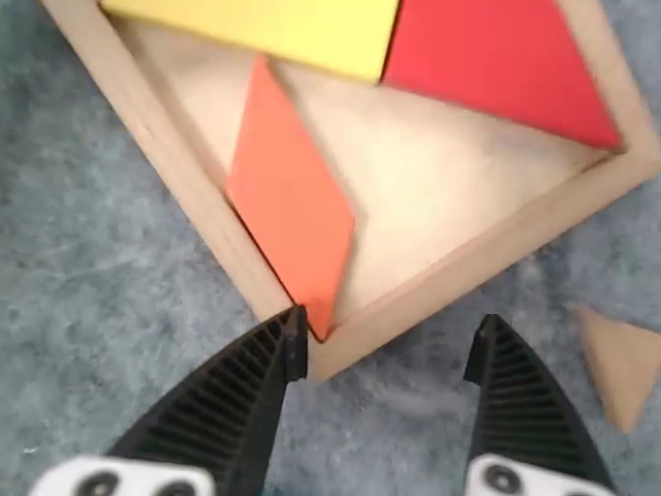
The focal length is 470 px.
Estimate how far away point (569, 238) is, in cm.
14.3
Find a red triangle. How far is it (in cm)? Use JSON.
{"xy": [496, 61], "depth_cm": 12.4}
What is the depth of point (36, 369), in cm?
13.3
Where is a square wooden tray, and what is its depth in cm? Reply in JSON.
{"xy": [496, 249], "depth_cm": 13.2}
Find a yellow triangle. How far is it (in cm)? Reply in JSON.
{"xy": [268, 27], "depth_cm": 11.9}
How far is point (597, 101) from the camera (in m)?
0.129
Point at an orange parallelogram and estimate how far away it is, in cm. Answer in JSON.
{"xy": [291, 196], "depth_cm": 12.7}
